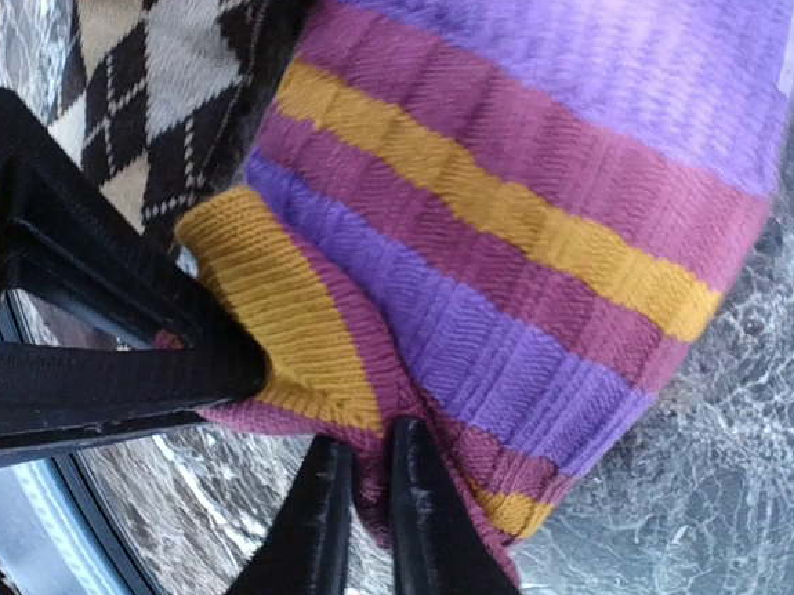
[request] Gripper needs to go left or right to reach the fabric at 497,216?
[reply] right
